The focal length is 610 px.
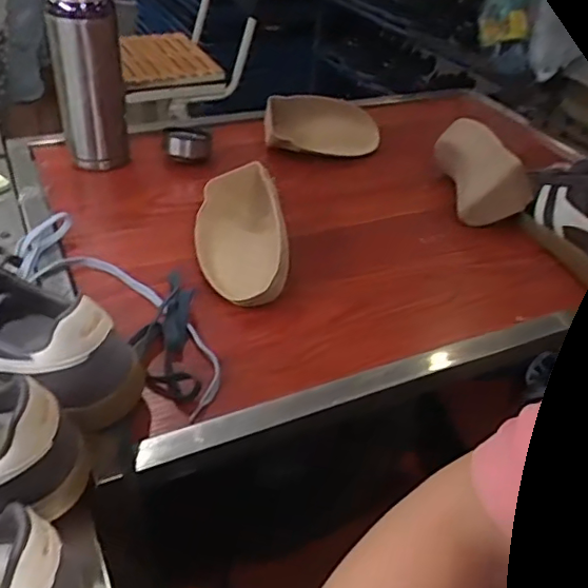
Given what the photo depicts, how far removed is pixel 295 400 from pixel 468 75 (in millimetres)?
1756

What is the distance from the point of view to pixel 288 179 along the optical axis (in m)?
0.799

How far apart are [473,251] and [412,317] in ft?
0.513

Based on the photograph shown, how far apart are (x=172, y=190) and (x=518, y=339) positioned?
0.460 meters

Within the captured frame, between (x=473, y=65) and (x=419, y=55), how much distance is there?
17.2 centimetres

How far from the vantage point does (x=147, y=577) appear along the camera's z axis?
0.642 metres

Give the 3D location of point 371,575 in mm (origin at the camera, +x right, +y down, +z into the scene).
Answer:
(41, 148, 319)

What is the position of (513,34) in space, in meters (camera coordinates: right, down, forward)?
(0.516, -0.611, 1.429)

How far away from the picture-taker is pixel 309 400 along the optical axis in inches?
19.41

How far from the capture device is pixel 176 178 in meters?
0.810

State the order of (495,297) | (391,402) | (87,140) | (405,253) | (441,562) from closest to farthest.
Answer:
1. (441,562)
2. (391,402)
3. (495,297)
4. (405,253)
5. (87,140)

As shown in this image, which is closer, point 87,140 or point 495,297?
point 495,297

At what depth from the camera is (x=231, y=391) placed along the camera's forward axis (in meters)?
0.501

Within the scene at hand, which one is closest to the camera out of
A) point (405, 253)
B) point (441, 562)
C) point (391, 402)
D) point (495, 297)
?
point (441, 562)

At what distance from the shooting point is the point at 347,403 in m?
0.497

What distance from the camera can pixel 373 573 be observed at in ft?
1.046

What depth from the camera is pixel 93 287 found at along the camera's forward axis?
0.625 metres

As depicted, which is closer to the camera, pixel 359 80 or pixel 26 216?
pixel 26 216

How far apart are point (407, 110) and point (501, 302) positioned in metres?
0.499

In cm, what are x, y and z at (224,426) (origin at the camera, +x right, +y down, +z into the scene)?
(-5.3, 10.2, 47.0)

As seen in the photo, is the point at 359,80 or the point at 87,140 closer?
the point at 87,140

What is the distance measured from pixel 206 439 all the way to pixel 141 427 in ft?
0.176

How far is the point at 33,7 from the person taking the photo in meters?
1.455
